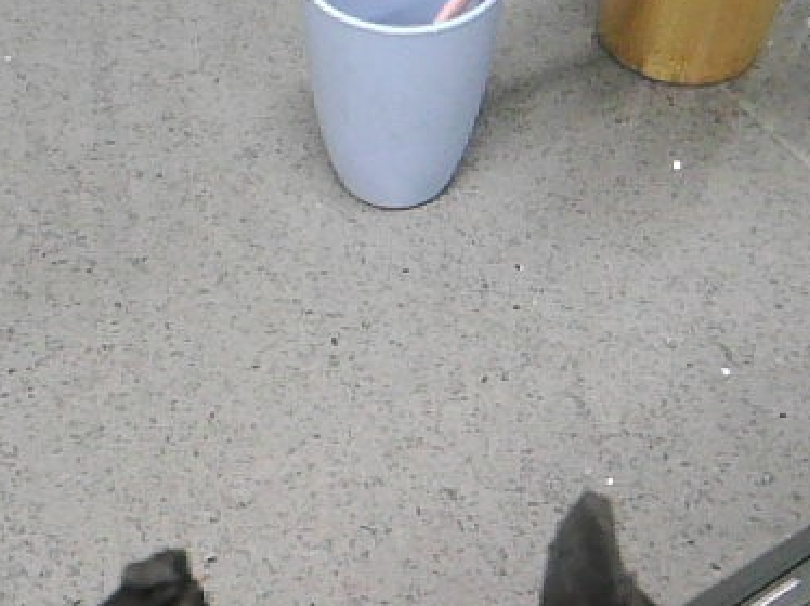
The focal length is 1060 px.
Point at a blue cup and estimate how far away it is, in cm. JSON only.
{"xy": [399, 78], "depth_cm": 38.5}
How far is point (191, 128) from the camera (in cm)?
48.7
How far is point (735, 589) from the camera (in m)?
0.379
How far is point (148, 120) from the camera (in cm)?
49.0
